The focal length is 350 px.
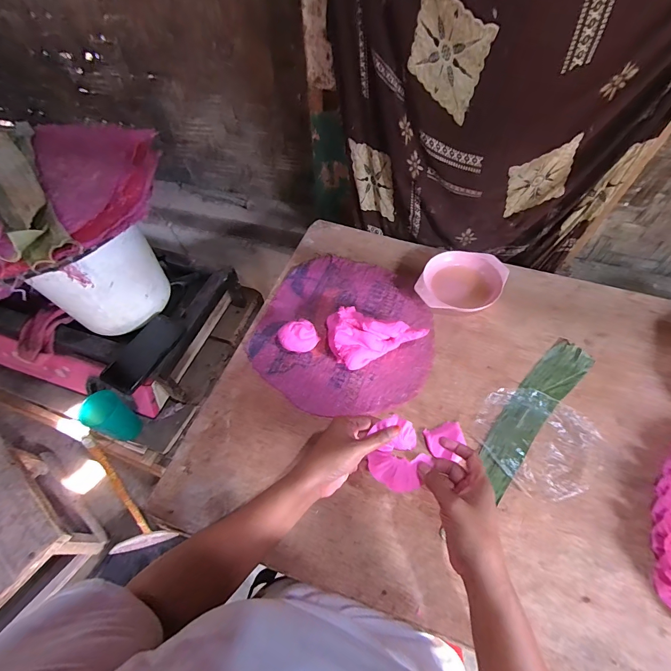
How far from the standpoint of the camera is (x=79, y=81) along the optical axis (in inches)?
36.64

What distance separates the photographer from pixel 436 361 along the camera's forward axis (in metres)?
0.615

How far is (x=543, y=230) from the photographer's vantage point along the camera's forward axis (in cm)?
67.3

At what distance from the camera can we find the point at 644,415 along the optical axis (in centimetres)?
55.1

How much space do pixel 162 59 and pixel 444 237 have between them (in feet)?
2.442

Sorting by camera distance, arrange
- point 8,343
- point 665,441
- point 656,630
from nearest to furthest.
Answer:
point 656,630 < point 665,441 < point 8,343

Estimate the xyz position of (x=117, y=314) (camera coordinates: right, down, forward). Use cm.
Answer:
(-43.3, -4.1, 69.6)

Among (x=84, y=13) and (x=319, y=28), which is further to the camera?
(x=84, y=13)

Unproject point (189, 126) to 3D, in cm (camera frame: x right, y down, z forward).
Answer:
(-36.8, -52.4, 88.0)

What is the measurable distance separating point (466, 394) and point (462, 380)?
1.10 inches

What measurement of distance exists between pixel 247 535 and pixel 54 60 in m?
1.223

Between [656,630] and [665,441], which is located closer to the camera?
[656,630]

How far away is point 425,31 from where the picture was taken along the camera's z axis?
0.494m

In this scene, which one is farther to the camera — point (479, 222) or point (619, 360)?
point (479, 222)

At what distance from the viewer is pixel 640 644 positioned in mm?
411

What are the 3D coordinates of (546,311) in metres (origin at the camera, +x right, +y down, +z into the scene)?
(0.407, -0.047, 0.675)

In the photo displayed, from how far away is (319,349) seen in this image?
622 mm

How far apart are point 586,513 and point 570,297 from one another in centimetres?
39.7

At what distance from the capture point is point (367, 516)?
48.5cm

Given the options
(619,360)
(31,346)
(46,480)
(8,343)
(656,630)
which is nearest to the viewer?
(656,630)

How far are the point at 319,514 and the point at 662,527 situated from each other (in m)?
0.458

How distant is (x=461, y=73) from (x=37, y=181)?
700 millimetres

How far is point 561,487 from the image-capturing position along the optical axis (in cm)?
50.4
